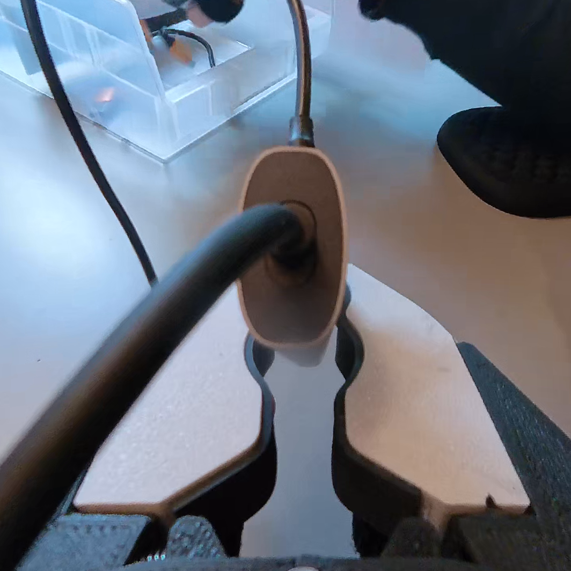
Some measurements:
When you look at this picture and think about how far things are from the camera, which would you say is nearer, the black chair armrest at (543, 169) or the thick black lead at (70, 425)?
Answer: The thick black lead.
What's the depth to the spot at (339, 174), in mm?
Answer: About 326 millimeters.
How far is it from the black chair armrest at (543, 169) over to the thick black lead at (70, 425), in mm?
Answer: About 370 millimeters.
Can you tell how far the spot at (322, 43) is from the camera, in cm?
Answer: About 39.2 centimeters.
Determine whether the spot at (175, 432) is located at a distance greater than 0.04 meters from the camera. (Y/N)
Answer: Y.
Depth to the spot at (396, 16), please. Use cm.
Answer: About 32.0 centimeters.
